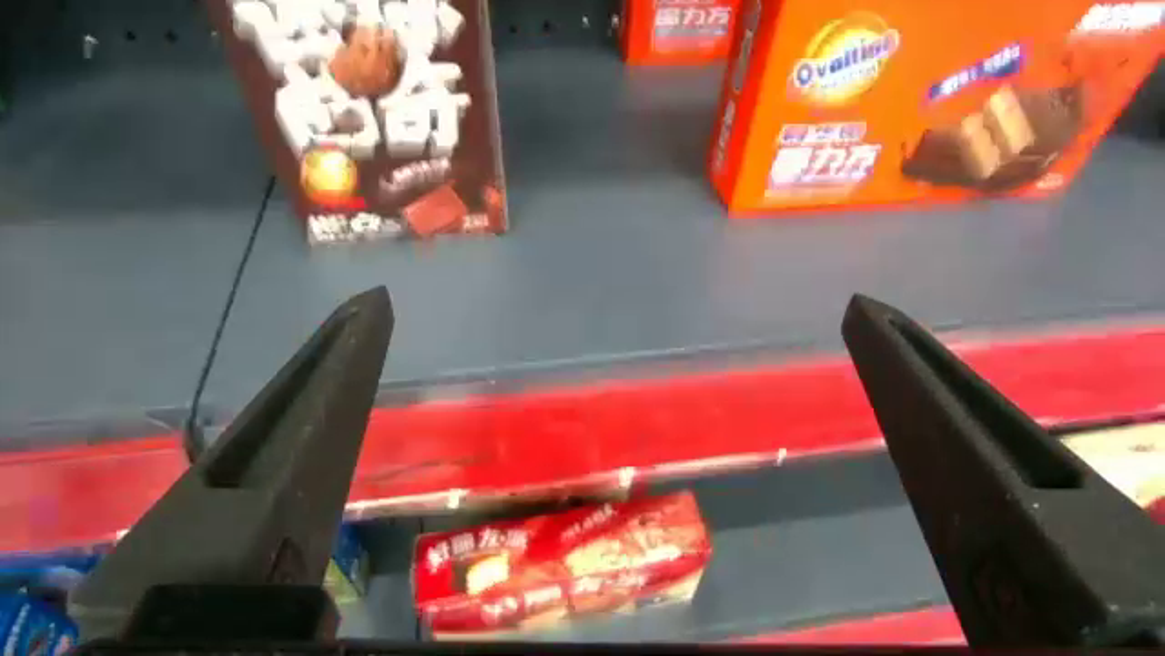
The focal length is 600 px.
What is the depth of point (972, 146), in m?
0.272
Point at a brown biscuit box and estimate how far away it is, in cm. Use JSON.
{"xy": [364, 110], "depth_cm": 24.2}
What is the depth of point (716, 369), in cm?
22.4
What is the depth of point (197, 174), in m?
0.310
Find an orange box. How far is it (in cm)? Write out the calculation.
Location: (911, 101)
Edges: (719, 108), (1124, 108)
Span in the image = 1124 - 719 = 405 px
Physical span ≈ 17.9 cm
Depth = focal length · physical span / span in the image = 600 · 17.9 / 405 = 26.5 cm
